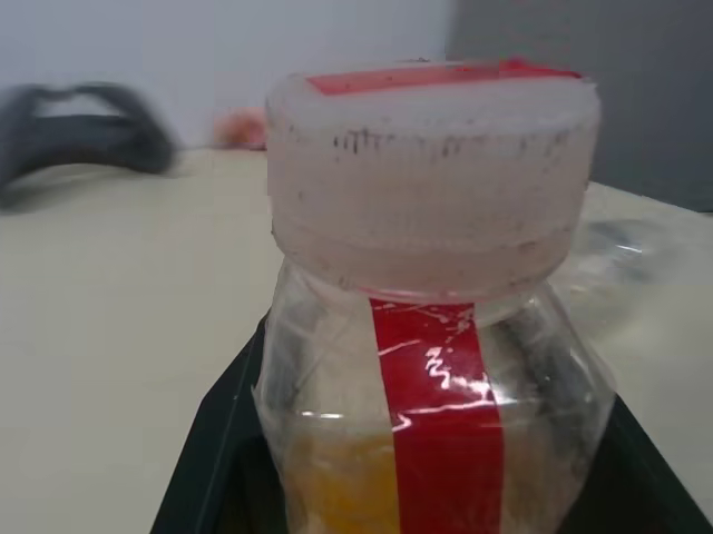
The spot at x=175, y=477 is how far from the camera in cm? Around 5.7 cm.
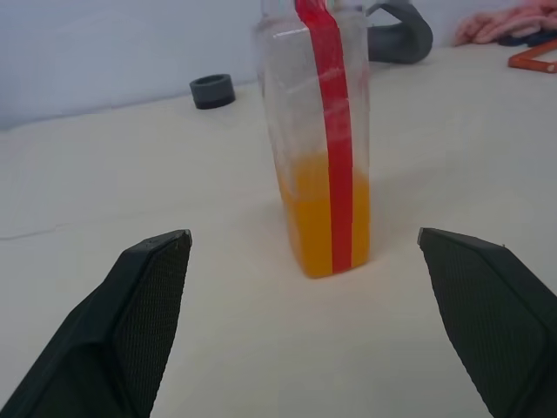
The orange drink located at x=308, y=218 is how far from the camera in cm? Around 18.6 cm.
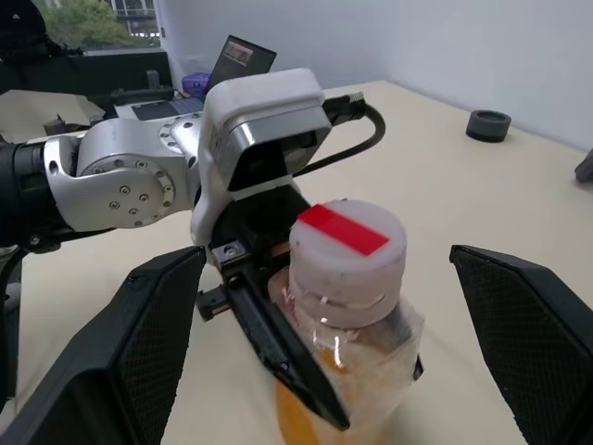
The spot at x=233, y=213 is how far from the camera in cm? Around 17.6 cm.
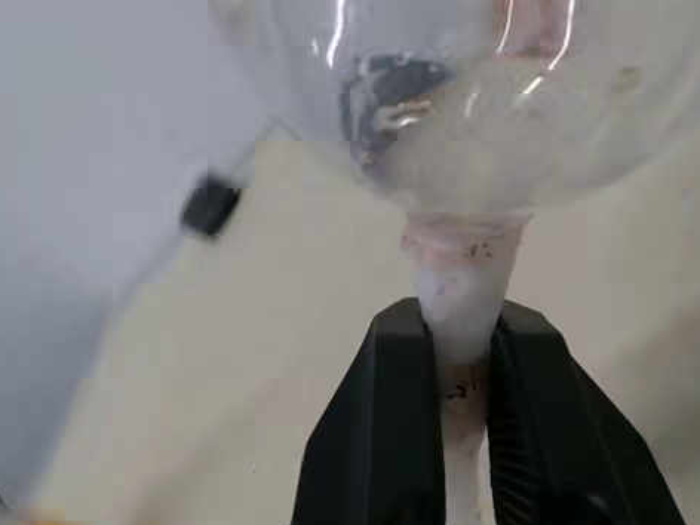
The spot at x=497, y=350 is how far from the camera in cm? Around 7.6 cm.
